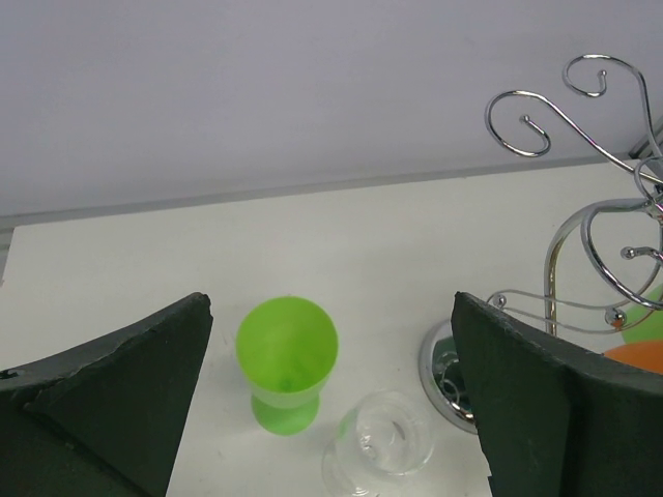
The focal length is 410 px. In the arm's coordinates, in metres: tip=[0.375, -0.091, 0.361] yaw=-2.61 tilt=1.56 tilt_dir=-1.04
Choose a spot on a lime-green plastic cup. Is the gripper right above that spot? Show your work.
Lime-green plastic cup: pixel (286, 337)
Spot straight below the gripper: (294, 477)
Gap right in the picture ≈ -0.019 m
Gap up in the picture ≈ 0.099 m
Picture right, in the arm's axes = (cos(yaw), sin(yaw)) = (cos(-2.61), sin(-2.61)) = (-0.862, -0.507)
Picture up, in the arm's axes = (-sin(yaw), cos(yaw)) = (0.507, -0.862)
Move = gap right * picture right + gap up * picture up = -0.019 * (-0.862, -0.507) + 0.099 * (0.507, -0.862) = (0.067, -0.076) m
Target = tip + move = (0.375, -0.091) + (0.067, -0.076) = (0.442, -0.167) m
Length of the move = sqrt(0.067^2 + (-0.076)^2) = 0.101 m
Lined up (within 0.02 m)? 0.101 >= 0.02, so no
